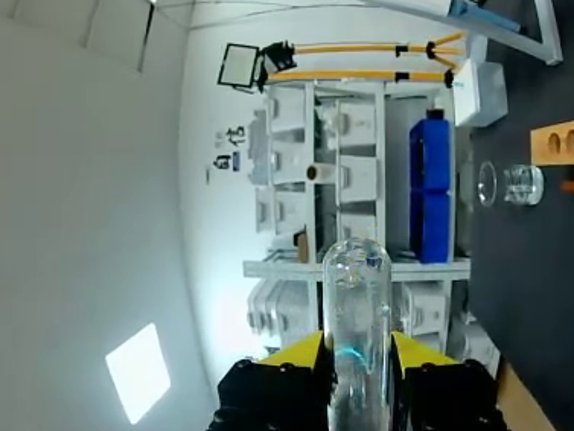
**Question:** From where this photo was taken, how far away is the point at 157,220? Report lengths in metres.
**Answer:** Estimated at 2.469 m.

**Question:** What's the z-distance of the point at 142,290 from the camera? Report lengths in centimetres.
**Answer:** Maybe 223.8 cm.

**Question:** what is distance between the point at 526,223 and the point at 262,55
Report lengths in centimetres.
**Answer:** Best guess: 183.1 cm.

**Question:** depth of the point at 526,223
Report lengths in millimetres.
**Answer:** About 391 mm from the camera.

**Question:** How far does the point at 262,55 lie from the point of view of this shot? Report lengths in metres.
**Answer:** About 1.827 m from the camera.

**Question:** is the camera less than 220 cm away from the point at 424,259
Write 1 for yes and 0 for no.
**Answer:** 1

